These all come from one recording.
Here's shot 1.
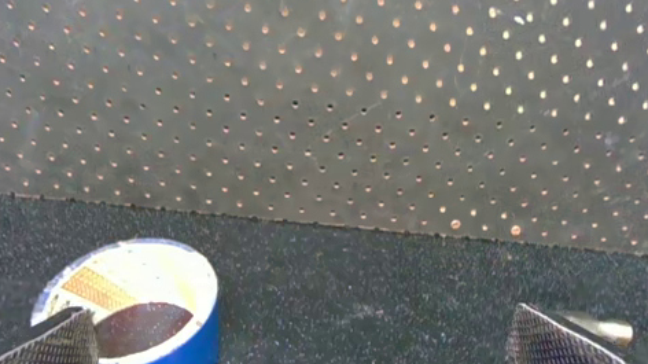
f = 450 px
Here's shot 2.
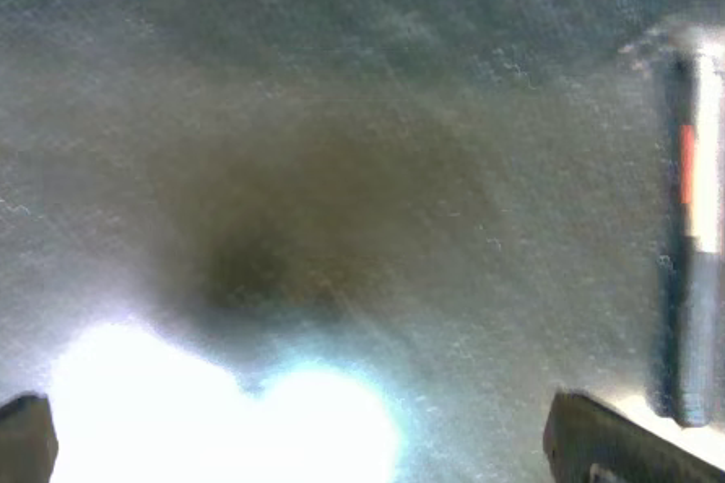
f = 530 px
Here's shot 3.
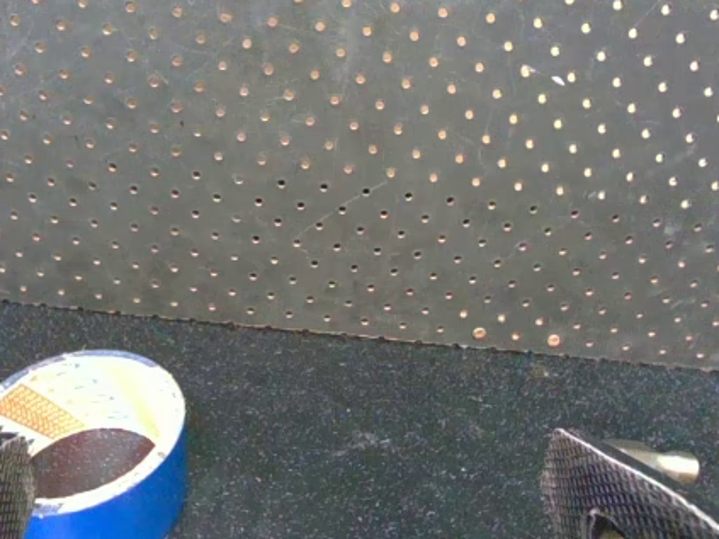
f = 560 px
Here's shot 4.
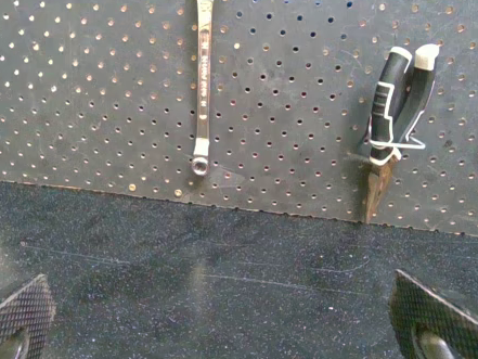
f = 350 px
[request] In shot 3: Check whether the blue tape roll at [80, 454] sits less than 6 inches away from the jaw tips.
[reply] No
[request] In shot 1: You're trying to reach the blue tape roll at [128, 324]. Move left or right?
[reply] Left
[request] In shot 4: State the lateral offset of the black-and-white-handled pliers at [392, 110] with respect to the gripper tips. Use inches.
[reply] 5.4 inches to the right
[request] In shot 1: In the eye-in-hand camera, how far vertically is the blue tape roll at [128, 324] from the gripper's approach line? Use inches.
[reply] 5.4 inches down
